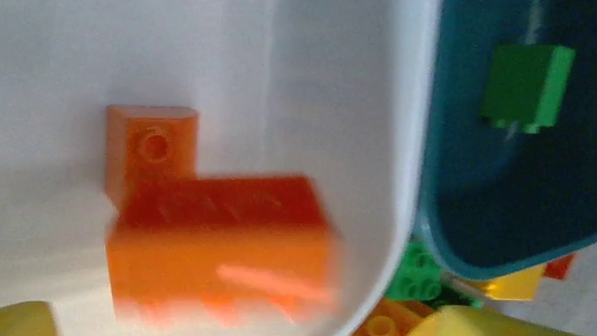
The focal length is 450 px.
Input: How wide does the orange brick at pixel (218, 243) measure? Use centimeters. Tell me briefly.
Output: Somewhere near 3.7 centimeters.
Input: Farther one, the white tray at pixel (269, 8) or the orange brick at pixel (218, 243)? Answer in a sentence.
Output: It would be the white tray.
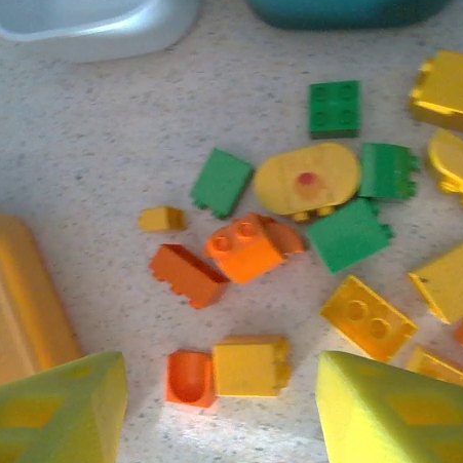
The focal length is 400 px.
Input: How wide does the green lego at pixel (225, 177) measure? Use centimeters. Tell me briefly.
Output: Somewhere near 3.2 centimeters.
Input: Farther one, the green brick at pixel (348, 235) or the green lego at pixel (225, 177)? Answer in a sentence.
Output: It would be the green lego.
